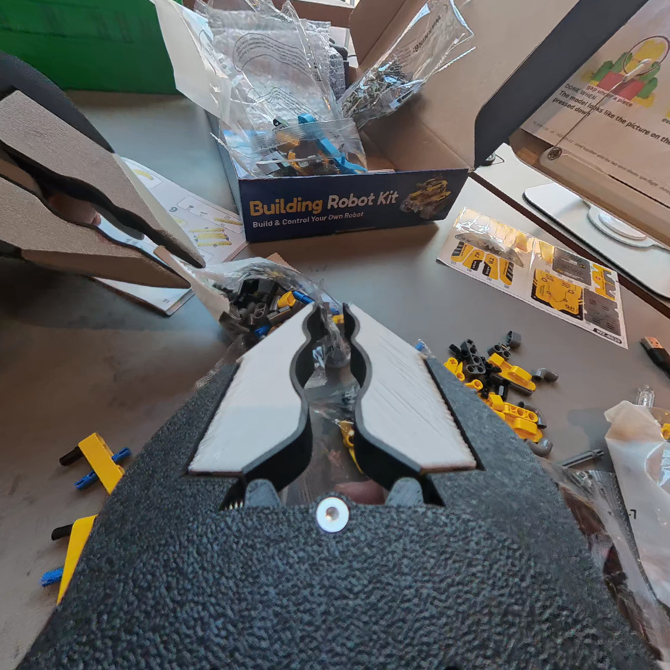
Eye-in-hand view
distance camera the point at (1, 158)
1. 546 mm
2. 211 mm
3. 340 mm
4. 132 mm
4

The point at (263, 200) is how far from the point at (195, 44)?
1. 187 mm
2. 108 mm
2

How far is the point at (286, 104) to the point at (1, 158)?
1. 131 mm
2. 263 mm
2

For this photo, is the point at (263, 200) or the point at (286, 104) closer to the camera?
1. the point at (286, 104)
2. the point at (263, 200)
2

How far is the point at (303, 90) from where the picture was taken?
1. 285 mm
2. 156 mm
1

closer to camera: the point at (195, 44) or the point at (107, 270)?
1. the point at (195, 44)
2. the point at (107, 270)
2

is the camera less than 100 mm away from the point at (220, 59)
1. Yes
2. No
2

